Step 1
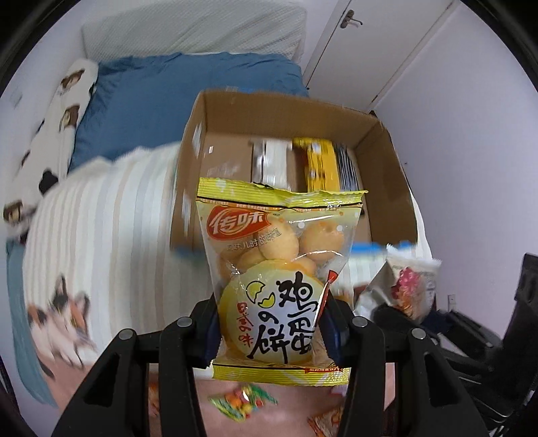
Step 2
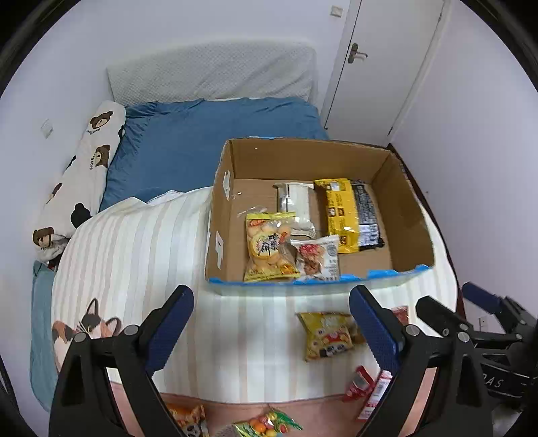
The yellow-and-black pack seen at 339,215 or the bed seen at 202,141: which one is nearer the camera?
yellow-and-black pack
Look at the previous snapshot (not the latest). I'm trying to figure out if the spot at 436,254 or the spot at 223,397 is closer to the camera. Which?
spot at 223,397
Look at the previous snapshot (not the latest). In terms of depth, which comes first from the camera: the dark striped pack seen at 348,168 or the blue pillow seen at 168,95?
dark striped pack
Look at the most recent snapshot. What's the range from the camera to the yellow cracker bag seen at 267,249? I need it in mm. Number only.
310
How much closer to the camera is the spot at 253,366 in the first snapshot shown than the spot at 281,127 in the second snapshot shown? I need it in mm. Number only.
984
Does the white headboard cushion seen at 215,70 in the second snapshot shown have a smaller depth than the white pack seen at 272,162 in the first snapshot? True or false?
false
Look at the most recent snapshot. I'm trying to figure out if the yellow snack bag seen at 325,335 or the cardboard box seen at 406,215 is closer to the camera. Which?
yellow snack bag
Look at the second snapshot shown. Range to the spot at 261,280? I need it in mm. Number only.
307
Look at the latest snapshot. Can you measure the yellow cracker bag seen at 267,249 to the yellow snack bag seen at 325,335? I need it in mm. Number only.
158
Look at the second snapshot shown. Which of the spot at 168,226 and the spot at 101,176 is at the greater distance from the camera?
spot at 101,176
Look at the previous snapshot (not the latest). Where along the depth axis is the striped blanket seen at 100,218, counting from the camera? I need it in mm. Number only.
251
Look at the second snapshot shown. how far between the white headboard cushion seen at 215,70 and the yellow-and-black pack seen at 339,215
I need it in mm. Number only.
1357
